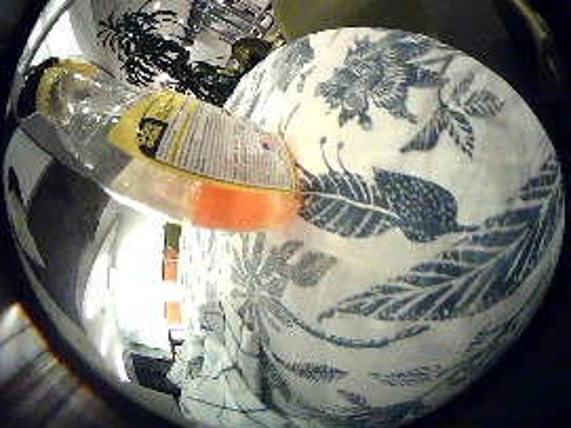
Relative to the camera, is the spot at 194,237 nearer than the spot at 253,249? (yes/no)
no
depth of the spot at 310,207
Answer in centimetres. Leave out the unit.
9.2
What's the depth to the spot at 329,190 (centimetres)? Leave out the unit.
8.2
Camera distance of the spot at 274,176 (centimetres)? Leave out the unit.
8.5
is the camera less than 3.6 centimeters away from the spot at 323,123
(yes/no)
no
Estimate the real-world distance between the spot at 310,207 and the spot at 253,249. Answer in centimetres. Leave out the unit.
7.1
